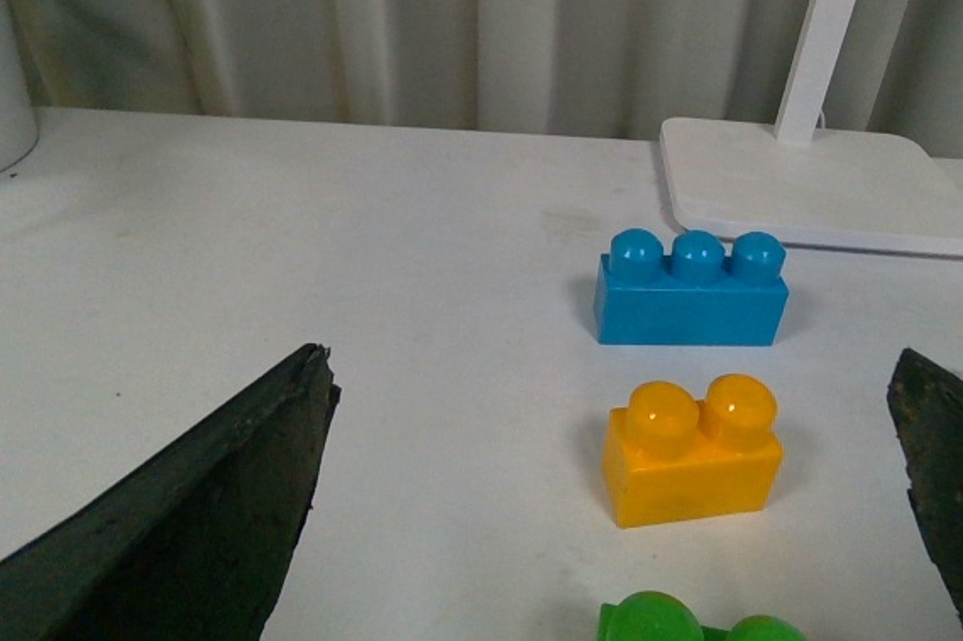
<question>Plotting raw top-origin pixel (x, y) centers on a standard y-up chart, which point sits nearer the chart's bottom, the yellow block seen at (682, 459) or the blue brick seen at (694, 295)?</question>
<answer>the blue brick</answer>
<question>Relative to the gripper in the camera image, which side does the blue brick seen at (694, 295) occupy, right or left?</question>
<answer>right</answer>
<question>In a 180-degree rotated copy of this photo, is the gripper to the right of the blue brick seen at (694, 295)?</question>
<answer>yes</answer>
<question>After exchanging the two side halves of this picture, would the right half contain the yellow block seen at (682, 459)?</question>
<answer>no</answer>
